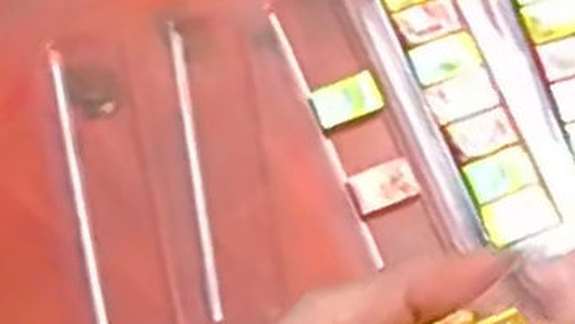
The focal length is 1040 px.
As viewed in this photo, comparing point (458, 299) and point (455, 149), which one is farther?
point (455, 149)

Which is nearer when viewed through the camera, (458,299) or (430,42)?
(458,299)

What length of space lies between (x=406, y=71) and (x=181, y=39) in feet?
0.302

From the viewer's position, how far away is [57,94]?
416mm

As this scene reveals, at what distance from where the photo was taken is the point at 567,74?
416 mm

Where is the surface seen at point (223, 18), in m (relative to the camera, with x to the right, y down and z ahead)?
(-0.026, -0.059, 0.426)

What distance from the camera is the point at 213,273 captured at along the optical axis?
401 mm

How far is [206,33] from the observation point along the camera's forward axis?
16.70 inches

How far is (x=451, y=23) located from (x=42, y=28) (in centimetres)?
16.6

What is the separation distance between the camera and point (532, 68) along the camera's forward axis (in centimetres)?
41.6

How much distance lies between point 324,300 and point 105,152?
6.09 inches

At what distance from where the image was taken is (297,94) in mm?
414

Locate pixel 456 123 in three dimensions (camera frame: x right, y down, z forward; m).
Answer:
(0.066, -0.015, 0.410)

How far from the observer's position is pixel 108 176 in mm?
411

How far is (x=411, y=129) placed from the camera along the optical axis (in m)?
0.410

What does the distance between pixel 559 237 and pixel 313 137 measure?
3.96 inches

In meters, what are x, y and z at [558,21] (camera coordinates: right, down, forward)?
(0.108, -0.056, 0.419)

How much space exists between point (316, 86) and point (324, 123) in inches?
0.61

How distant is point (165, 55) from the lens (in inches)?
16.57
